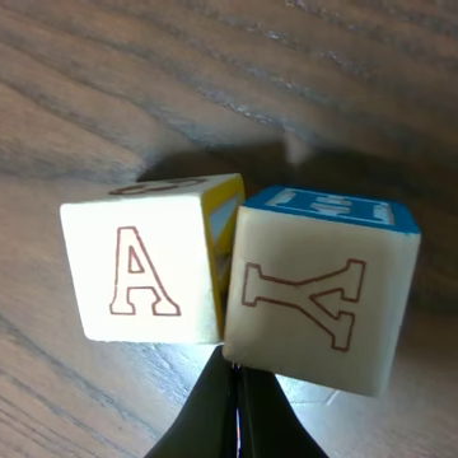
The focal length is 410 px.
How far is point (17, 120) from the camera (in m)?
0.115
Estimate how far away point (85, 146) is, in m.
0.110
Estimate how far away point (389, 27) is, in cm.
8.4
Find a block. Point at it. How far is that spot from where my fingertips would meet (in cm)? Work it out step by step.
Where the fingertips would meet: at (229, 378), depth ≈ 9.5 cm
Block: at (326, 246), depth ≈ 6.7 cm
Ahead = object depth − fingertip depth = 6.7 − 9.5 = -2.8 cm
Right of the fingertips ≈ 1.6 cm
Down from the fingertips ≈ -3.2 cm
Total distance = √(ahead² + right² + down²) = √((-2.8)² + 1.6² + (-3.2)²) = 4.5 cm
